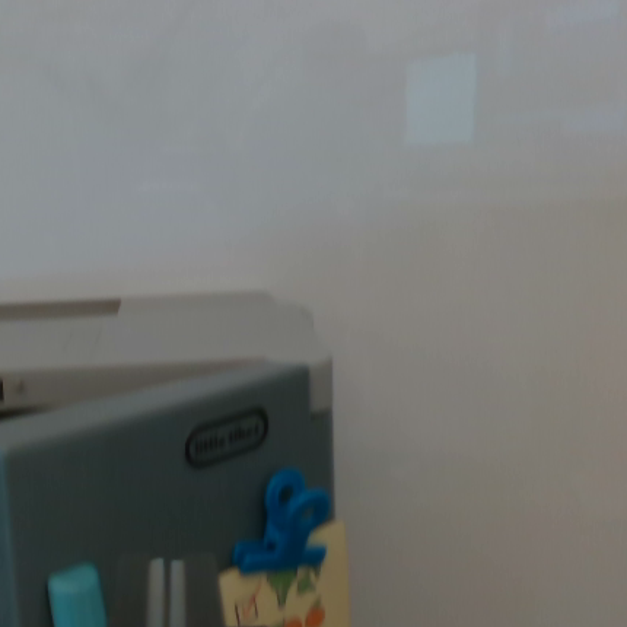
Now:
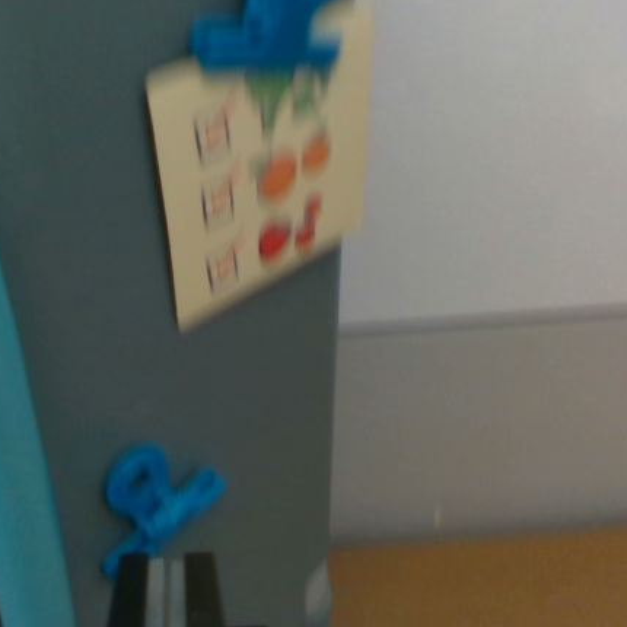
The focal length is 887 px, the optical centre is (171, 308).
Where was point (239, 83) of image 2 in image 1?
[263, 579]
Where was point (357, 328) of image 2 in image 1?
out of view
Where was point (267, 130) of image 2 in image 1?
[281, 605]
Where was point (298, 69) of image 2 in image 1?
[299, 568]
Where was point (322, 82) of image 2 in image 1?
[316, 573]
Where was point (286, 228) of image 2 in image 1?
out of view
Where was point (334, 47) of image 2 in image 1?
[322, 552]
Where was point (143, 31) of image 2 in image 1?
[206, 553]
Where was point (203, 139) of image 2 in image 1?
[241, 613]
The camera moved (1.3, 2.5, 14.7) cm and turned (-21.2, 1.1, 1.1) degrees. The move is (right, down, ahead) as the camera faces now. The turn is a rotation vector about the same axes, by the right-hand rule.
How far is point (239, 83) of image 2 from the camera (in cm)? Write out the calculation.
In image 1: (263, 579)
Lens distortion: small
With the camera's turn undone = (263, 579) rotated by (21.2, -1.1, -1.1) degrees = (244, 241)
Shift in y = 241 - 83 = 158 px
Pixels from centre = 241 - 308 = -67 px
Depth = (focal length · move down - pixels from centre · move ahead) / shift = (887 · 2.5 - (-67) · 14.7) / 158 = (2217.5 - (-984.9)) / 158 = 3202.4 / 158 = 20.3 cm
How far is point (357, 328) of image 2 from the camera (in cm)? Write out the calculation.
In image 1: out of view, so can't triangulate
Depth ≈ 52.0 cm
